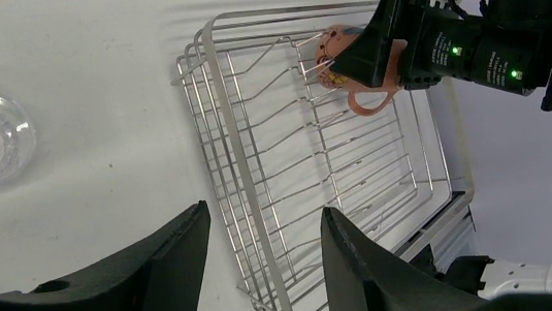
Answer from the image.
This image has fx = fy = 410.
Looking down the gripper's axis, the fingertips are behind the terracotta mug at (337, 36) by 345 mm.
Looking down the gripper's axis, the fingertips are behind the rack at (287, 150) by 263 mm.
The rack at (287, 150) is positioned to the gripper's right.
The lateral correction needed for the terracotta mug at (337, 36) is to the right.
